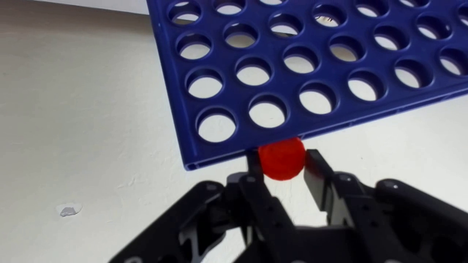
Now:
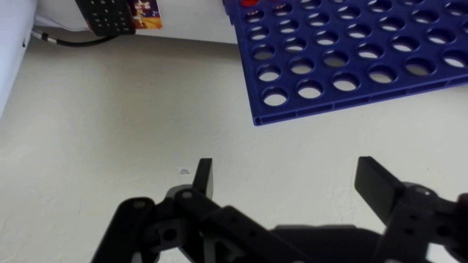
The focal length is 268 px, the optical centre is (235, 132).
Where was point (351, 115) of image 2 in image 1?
hidden
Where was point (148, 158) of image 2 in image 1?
[1, 197]
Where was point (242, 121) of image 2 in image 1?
[156, 122]
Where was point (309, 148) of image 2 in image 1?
hidden
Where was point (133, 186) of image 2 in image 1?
out of view
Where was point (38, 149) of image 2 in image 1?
out of view
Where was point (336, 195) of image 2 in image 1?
hidden
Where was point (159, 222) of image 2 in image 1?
on the gripper
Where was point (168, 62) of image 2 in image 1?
[35, 35]
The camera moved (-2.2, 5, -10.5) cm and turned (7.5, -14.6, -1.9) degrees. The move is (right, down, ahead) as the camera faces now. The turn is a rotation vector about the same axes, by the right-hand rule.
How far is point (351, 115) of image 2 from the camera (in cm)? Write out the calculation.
Match in image 1: hidden, so can't triangulate
Estimated depth ≈ 52.5 cm
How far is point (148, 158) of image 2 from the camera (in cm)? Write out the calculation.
Match in image 1: (1, 197)
Lens distortion: small
Without the rotation = (1, 197) rotated by (-7.5, 14.6, 1.9) degrees = (94, 216)
Shift in y = 216 - 158 = 58 px
Pixels from centre = 216 - 132 = 84 px
Depth = (focal length * move down - pixels from centre * move ahead) / shift = (268 * 5 - 84 * (-10.5)) / 58 = (1340 - (-882)) / 58 = 2222 / 58 = 38.3 cm
